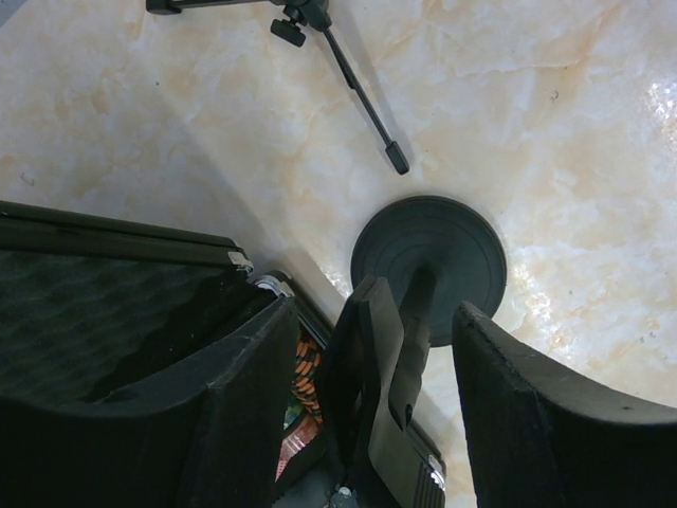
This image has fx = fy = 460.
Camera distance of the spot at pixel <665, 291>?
285 millimetres.
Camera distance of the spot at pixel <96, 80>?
365 millimetres.
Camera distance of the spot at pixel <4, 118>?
399 millimetres.
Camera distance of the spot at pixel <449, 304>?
311 millimetres.
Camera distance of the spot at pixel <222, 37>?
328 millimetres.
